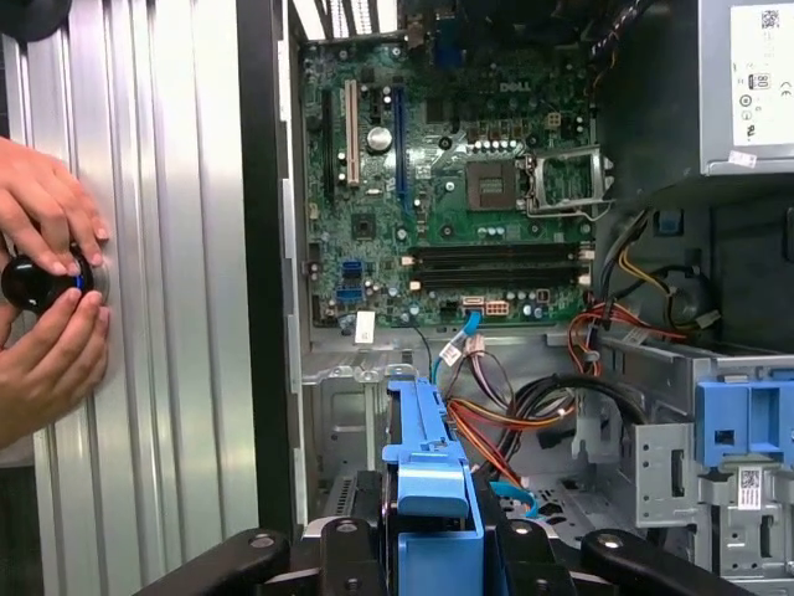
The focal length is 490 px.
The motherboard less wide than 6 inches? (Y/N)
N
